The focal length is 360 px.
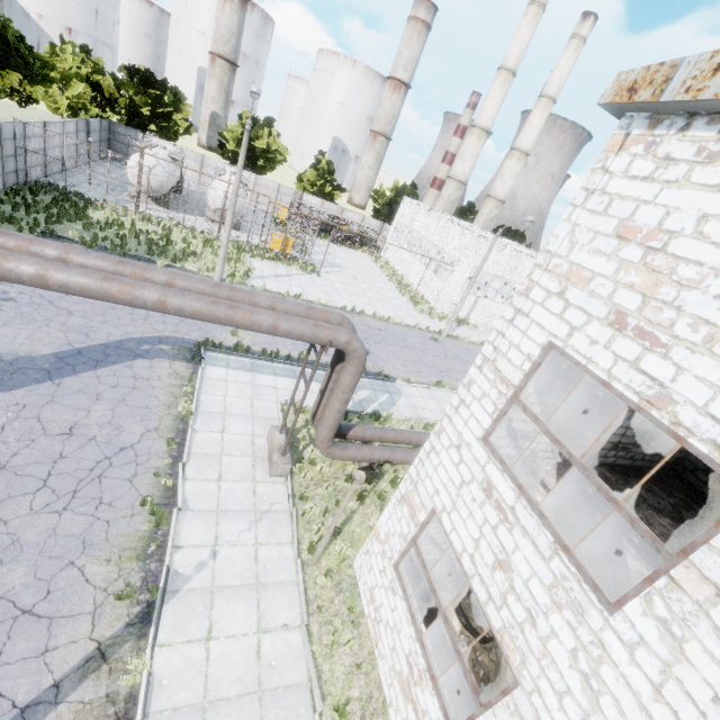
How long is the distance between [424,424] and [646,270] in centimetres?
1283

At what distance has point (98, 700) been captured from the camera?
6117 mm

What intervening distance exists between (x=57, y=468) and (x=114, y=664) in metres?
4.97

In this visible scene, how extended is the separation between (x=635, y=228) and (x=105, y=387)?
14.3 meters

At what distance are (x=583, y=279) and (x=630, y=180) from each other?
1.36 m

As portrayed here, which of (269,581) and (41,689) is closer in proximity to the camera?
(41,689)

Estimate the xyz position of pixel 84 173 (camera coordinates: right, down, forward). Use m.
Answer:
(-23.85, -16.15, 31.22)

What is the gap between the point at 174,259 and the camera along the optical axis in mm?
22219

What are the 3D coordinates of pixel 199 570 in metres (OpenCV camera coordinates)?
(-3.72, 4.89, 8.35)

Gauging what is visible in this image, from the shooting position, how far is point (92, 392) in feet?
38.0

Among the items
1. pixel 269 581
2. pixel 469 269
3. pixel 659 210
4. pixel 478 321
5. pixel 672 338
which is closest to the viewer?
pixel 672 338

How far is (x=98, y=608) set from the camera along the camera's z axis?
7.14 m

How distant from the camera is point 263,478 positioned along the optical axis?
1119cm

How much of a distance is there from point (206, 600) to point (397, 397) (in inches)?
482

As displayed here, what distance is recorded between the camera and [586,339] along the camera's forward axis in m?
5.00

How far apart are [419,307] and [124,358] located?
25.0 meters

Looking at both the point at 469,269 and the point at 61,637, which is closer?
the point at 61,637

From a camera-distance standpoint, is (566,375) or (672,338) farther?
(566,375)

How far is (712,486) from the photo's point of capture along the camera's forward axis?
10.5 meters

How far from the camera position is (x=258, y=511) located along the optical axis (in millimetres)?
10180

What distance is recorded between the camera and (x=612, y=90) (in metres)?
4.97

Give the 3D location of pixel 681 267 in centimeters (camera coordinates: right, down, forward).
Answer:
(369, -107, 414)

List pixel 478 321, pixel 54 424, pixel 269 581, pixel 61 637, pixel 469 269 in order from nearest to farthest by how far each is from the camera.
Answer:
1. pixel 61 637
2. pixel 269 581
3. pixel 54 424
4. pixel 469 269
5. pixel 478 321
